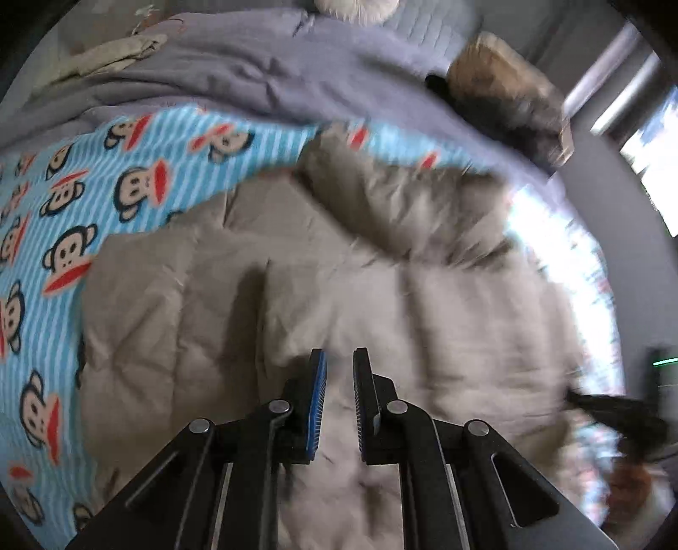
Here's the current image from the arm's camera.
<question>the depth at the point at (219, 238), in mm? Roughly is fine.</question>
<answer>157 mm</answer>
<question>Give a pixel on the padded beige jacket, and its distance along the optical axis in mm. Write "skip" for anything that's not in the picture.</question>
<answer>(424, 305), 173 mm</answer>
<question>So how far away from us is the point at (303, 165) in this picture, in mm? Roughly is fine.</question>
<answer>214 mm</answer>
